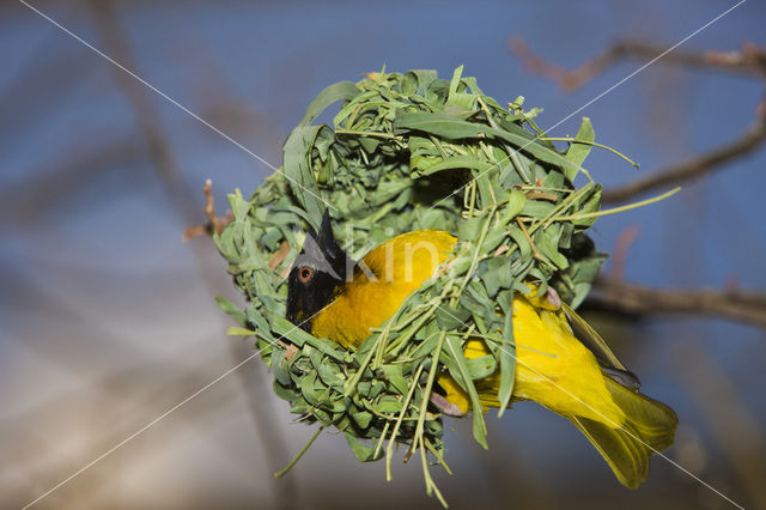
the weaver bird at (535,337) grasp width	44 mm
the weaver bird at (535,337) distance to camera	246 mm
